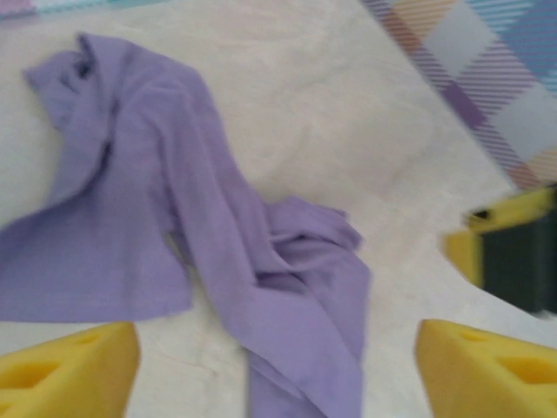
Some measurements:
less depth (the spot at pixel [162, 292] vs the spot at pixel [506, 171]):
spot at pixel [162, 292]
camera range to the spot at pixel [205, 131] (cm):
35
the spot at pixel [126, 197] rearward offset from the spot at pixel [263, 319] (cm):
5
